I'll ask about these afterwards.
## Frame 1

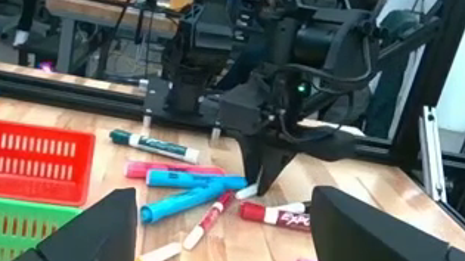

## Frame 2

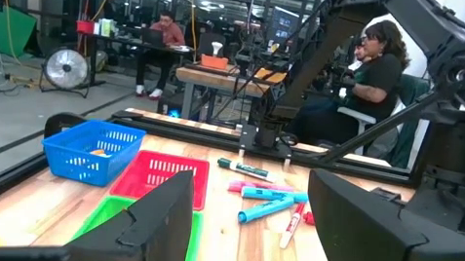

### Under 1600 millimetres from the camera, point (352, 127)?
no

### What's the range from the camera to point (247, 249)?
410 millimetres

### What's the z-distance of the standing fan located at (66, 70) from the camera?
3616 millimetres

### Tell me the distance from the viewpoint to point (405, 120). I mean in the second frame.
678 millimetres

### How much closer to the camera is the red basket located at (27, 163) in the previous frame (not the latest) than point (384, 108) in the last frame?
1478 millimetres

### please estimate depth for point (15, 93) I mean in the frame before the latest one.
697 millimetres

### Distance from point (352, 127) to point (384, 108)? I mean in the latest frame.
236 millimetres

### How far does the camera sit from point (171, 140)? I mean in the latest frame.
739 millimetres

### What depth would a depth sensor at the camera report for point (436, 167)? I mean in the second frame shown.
355 millimetres

